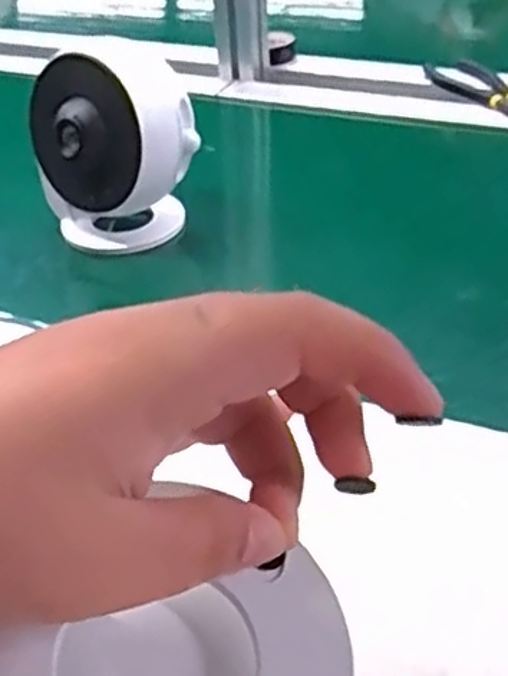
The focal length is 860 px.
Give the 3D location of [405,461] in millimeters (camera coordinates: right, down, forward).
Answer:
(71, 58, 402)

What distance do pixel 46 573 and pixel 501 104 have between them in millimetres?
733

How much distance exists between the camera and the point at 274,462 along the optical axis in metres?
0.21

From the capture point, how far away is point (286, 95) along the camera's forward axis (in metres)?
0.88

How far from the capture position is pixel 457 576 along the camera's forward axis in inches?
14.41

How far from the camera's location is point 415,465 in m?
0.40

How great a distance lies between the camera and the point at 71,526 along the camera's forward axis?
0.538 feet

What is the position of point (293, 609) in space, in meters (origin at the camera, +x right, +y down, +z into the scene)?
(0.010, 0.067, 0.206)

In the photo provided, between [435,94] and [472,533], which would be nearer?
[472,533]

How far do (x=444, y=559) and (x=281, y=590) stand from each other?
0.18m

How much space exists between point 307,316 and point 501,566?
0.801 feet

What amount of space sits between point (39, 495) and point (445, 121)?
2.364ft

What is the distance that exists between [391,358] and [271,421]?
0.04 meters

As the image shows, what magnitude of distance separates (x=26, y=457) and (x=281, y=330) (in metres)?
0.06

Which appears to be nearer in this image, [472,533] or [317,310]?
[317,310]

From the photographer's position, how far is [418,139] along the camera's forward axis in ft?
2.68

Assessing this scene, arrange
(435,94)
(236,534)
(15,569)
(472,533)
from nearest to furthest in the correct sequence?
(15,569)
(236,534)
(472,533)
(435,94)

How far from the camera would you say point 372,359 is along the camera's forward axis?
0.18 metres

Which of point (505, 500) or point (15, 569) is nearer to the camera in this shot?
point (15, 569)

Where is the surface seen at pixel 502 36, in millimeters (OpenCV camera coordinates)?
(392, -472, 1453)

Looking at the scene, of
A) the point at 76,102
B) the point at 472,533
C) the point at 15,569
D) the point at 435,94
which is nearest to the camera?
the point at 15,569

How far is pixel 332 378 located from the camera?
17.8 centimetres

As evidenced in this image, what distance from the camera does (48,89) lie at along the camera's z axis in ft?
1.98
